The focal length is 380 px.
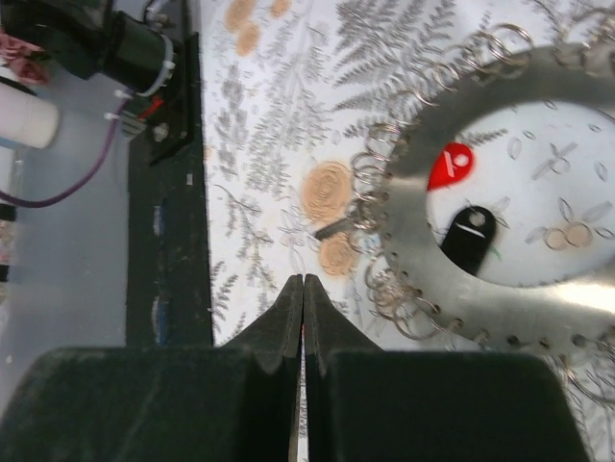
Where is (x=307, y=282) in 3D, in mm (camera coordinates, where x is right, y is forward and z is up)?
(0, 133, -17)

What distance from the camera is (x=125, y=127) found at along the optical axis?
43.9cm

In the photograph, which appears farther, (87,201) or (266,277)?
(87,201)

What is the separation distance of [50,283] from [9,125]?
0.259 metres

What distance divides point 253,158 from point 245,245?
0.068 metres

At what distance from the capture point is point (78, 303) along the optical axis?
1.409 feet

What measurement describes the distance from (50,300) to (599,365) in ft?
1.841

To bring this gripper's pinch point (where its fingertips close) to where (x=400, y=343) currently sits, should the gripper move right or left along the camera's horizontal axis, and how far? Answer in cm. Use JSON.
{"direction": "right", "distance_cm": 4.8}

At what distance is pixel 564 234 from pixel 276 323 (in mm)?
135

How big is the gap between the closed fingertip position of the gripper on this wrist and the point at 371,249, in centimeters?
7.4

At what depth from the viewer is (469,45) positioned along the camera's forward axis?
20.0 centimetres

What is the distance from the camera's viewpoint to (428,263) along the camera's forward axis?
18.6 centimetres

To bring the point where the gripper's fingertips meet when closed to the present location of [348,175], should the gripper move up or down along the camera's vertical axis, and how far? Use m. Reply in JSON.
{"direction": "up", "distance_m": 0.056}

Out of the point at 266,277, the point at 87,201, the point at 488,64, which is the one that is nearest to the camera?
the point at 488,64

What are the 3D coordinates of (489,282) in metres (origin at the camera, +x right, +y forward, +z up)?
(0.083, 0.171, -0.022)

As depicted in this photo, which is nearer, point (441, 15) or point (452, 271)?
point (452, 271)

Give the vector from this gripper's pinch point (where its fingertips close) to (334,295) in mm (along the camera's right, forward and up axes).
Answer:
(17, 72, -16)

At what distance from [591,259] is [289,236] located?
0.531 feet

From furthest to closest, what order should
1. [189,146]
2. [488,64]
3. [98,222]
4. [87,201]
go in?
[87,201]
[98,222]
[189,146]
[488,64]

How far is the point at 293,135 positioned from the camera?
26.7 centimetres

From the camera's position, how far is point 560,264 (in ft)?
0.514

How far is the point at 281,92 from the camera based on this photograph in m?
0.284

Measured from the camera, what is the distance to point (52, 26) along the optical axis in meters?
0.292

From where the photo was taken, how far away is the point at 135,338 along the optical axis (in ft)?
1.118

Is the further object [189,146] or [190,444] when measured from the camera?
[189,146]

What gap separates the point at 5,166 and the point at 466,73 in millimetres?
885

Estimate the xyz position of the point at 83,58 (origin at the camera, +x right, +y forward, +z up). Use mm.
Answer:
(-195, 324, 154)
